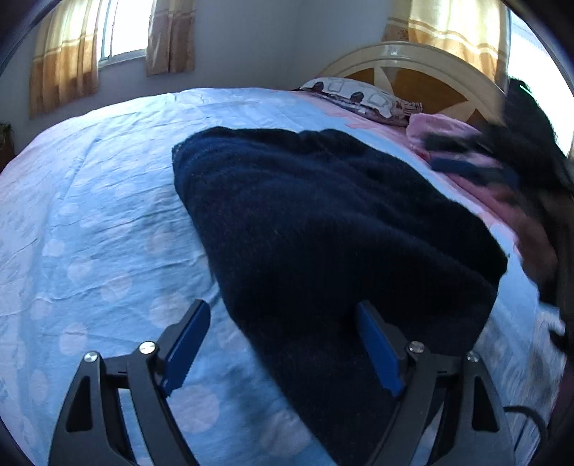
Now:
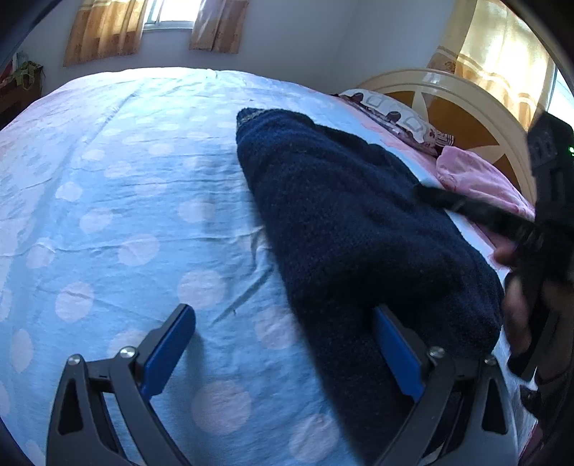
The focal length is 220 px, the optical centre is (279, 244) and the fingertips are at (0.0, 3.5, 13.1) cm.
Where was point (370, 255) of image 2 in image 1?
[303, 251]
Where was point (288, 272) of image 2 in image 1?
[226, 285]
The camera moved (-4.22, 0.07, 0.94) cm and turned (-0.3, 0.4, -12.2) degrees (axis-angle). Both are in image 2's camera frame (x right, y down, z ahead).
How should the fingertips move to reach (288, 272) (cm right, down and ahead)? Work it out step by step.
In image 1: (226, 285)
Lens distortion: small
Corrected for the turn = (226, 285) rotated by (0.3, -0.4, 12.2) degrees = (217, 272)
Parallax in x = 217 − 288 = -71 px
Pixels from centre = 217 − 279 = -62 px
Depth = (focal length × move right − pixels from centre × move ahead) ÷ parallax = (220 × (-4.22) − (-62) × 0.94) ÷ (-71) = (-928.4 − (-58.28)) ÷ (-71) = -870.12 ÷ (-71) = 12.3 cm
Right of the camera = (x − centre x) × depth ÷ focal length = (288 − 279) × 12.3 ÷ 220 = 0.5 cm
Down from the camera = (y − centre y) × depth ÷ focal length = (272 − 244) × 12.3 ÷ 220 = 1.6 cm
From the fingertips = (right, down, depth) − fingertips = (0.5, 1.6, 12.3) − (0.0, 3.5, 13.1) = (0.5, -1.9, -0.8) cm
Would the fingertips close on that exact spot? no
